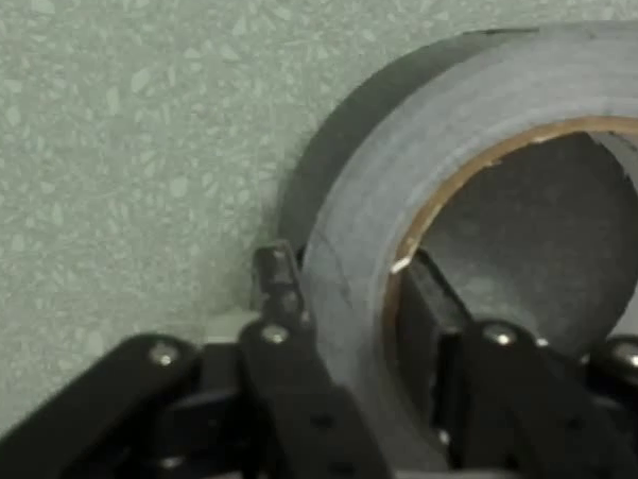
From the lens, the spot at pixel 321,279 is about 157 mm away.
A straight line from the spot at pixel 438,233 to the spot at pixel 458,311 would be 91 mm long.
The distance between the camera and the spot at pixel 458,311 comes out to 142 mm.
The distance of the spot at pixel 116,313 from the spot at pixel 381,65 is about 107 mm.
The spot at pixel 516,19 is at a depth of 220 mm.
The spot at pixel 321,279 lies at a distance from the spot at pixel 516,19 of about 107 mm.
